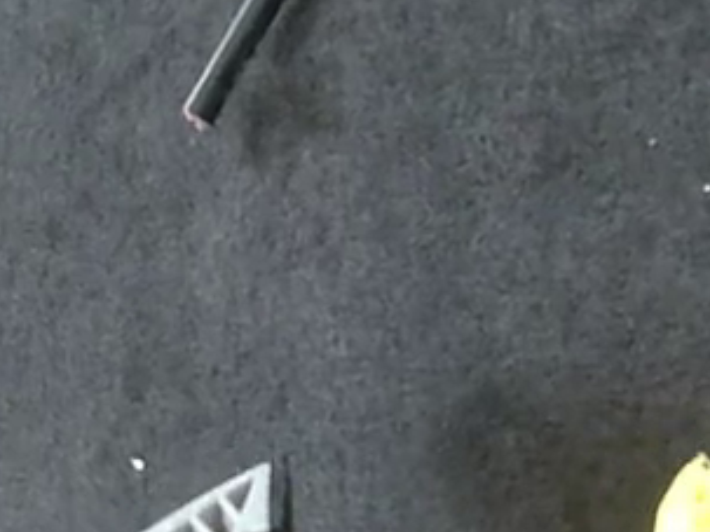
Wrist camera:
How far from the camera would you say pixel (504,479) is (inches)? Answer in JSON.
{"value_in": 5.6}
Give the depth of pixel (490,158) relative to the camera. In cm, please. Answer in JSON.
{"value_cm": 15.1}
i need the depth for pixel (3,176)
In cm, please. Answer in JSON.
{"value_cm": 18.7}
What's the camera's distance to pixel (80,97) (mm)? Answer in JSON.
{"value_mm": 183}
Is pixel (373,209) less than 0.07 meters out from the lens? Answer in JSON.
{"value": false}
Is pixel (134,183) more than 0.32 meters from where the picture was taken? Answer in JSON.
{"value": false}
